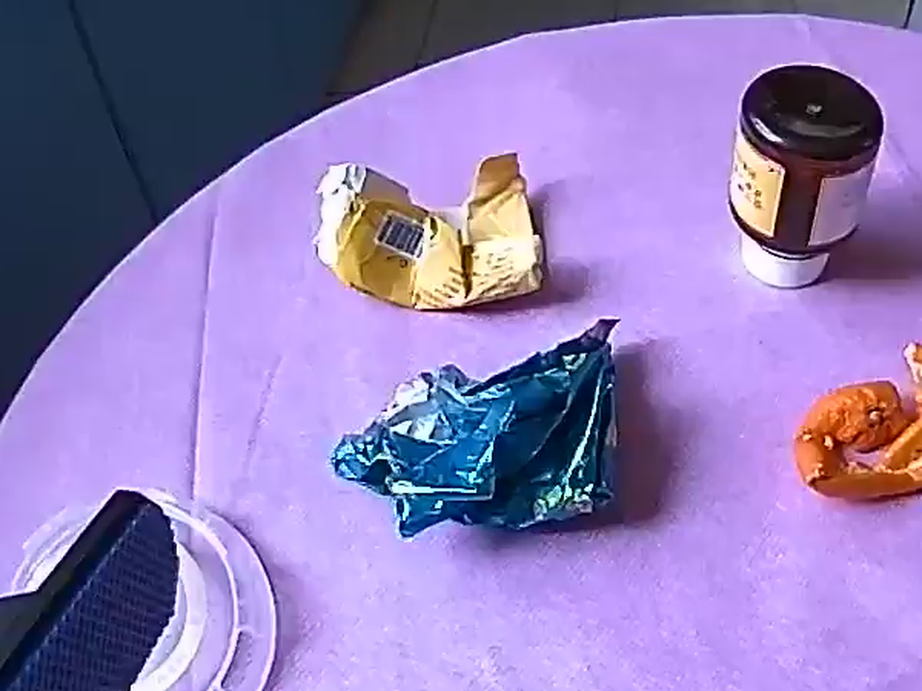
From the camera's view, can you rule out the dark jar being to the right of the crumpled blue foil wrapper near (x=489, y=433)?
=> no
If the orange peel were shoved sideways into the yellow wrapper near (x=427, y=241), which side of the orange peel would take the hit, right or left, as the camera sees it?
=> left
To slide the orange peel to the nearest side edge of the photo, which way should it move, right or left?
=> right
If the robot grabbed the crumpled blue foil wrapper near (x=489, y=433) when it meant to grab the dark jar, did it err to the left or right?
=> left
